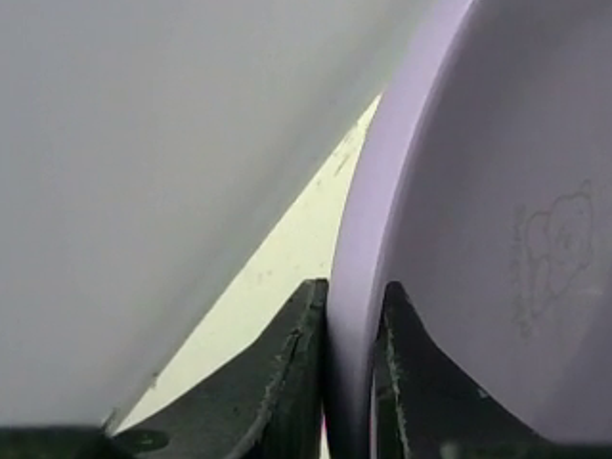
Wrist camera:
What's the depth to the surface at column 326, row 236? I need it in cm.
About 62.7cm.
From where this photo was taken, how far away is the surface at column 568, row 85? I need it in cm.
About 17.6cm.
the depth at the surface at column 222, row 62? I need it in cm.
About 59.4cm.
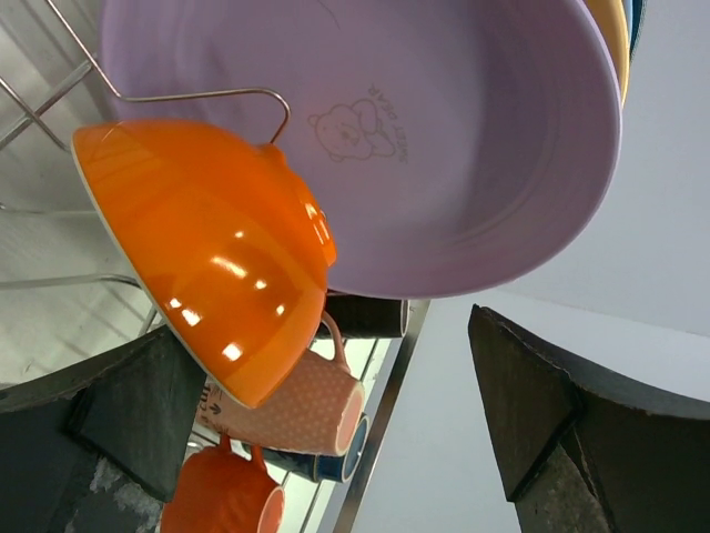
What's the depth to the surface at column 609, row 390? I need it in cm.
About 7.5cm.
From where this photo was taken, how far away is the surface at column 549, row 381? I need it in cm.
About 8.8cm.
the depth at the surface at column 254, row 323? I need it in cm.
About 12.9cm.
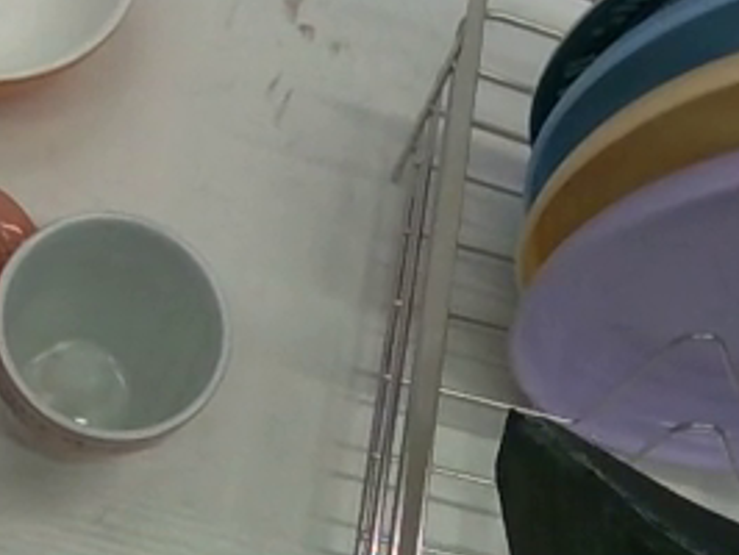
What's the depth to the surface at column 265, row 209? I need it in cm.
About 43.1cm.
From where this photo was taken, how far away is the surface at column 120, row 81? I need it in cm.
About 42.5cm.
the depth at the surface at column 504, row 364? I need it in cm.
About 44.6cm.
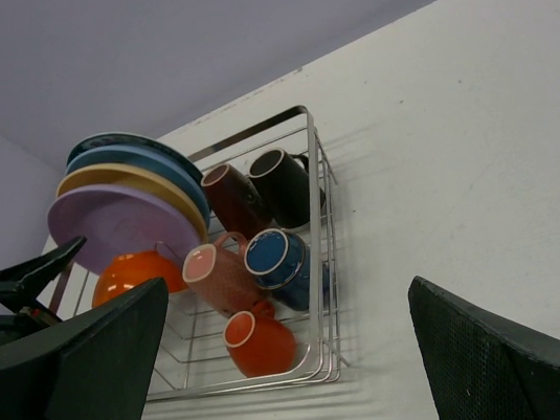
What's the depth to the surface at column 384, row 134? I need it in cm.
About 53.9cm.
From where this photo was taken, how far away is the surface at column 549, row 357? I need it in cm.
About 7.5cm.
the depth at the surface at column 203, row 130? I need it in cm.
About 80.0cm.
